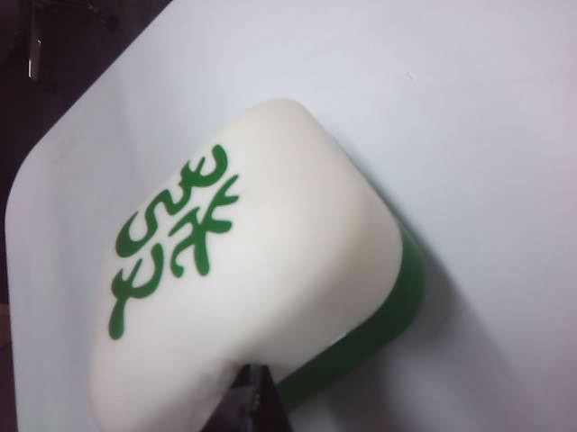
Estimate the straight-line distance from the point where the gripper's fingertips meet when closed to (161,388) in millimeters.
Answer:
27

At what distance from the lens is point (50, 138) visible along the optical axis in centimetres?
30.9

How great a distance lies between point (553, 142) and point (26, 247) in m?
0.310

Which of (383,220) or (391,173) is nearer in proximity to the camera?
(383,220)

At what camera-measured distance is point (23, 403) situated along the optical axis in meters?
0.237

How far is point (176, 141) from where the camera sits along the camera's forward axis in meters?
0.233

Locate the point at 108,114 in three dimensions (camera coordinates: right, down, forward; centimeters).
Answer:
(-12.4, -6.7, 27.6)

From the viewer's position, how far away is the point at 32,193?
30.0 cm

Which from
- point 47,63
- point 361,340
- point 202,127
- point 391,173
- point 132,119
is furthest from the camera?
point 47,63

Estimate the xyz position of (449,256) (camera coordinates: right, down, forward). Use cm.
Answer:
(5.4, 1.5, 14.2)

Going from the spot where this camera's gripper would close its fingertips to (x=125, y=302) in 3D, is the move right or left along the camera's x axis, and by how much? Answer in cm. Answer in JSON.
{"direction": "left", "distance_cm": 3.9}

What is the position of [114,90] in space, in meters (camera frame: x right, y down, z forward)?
(-0.121, -0.085, 0.280)

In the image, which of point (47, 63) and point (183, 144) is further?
point (47, 63)

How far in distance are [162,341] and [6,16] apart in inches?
92.29

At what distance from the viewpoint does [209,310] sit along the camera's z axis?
102mm

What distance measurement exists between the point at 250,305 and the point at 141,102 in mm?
205

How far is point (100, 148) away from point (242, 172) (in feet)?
0.626

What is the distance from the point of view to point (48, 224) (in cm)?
27.6

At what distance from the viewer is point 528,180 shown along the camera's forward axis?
13.7cm

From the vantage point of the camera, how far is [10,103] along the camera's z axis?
1.833m

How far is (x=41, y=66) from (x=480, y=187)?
2090mm

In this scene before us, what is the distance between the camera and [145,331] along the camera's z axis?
11.0cm

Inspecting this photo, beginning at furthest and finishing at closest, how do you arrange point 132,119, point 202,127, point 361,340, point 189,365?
point 132,119 > point 202,127 > point 361,340 > point 189,365

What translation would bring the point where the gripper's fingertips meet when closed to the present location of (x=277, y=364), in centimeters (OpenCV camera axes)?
(0.5, 0.0, 0.7)

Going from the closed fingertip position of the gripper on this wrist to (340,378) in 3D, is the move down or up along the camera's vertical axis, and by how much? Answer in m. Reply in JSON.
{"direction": "down", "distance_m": 0.021}

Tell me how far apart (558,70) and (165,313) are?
0.491 ft

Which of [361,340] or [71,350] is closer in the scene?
[361,340]
